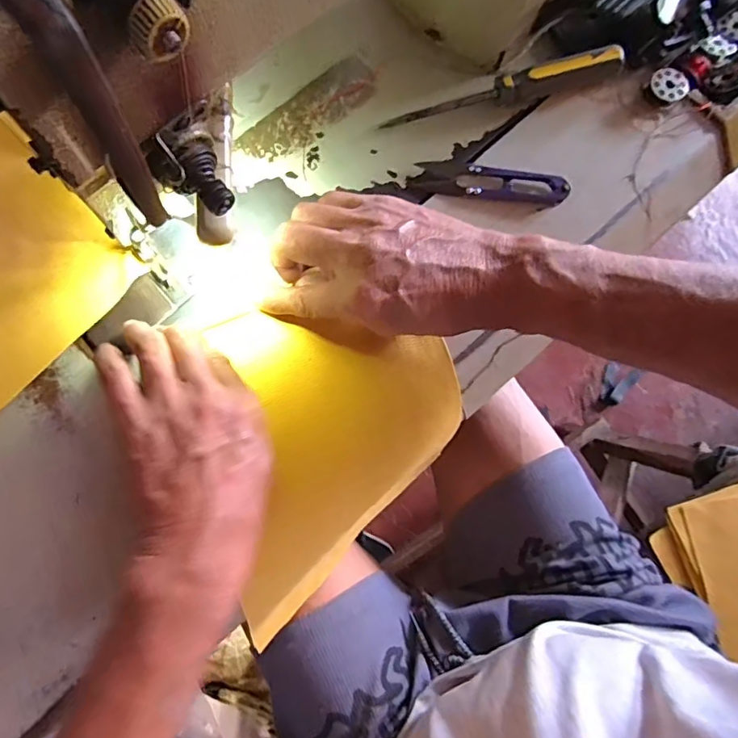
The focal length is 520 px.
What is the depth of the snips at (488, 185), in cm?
35.2
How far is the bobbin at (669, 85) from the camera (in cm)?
36.2
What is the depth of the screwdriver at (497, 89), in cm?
35.5
